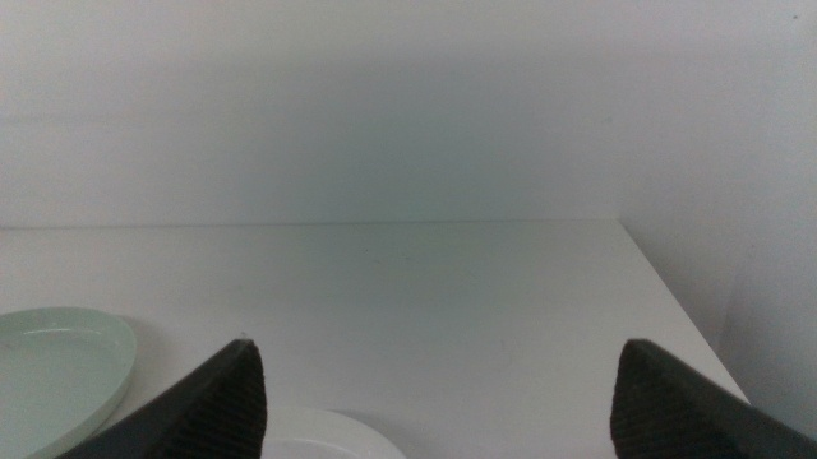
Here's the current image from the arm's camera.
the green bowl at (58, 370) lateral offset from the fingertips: Left by 26.3 cm
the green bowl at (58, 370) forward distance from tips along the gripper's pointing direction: 25.8 cm
